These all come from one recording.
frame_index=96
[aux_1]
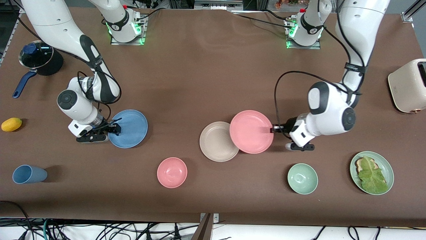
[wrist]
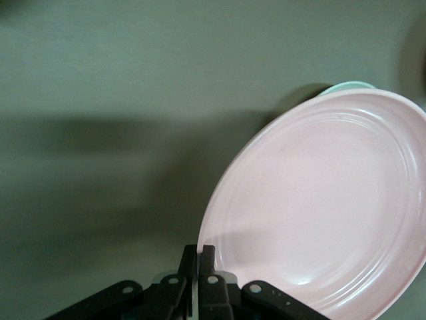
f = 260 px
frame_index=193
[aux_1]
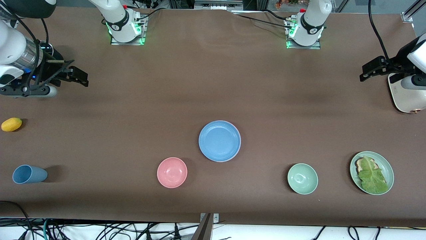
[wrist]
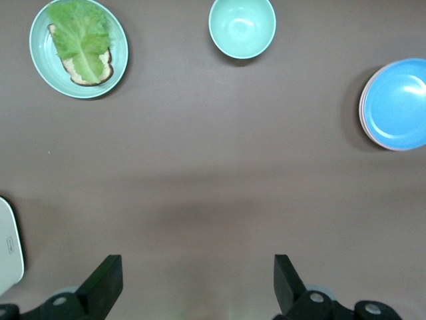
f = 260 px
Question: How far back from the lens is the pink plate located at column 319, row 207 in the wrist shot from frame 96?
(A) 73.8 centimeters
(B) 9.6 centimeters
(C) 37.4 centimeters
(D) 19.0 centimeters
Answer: D

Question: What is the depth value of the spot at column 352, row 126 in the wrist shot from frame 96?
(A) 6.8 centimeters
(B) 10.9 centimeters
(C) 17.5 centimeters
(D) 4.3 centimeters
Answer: C

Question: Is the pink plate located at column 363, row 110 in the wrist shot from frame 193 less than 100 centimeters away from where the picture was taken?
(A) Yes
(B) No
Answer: A

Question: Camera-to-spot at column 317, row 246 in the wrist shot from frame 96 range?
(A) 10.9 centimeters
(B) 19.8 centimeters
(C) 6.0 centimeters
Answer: B

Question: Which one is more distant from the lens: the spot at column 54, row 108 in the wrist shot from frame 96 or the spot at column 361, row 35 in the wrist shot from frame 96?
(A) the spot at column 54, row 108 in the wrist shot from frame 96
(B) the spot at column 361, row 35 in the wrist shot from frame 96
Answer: B

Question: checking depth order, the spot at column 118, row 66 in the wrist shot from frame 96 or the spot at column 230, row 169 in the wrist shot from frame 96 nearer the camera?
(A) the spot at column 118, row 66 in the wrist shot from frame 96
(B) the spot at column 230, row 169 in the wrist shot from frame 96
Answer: B

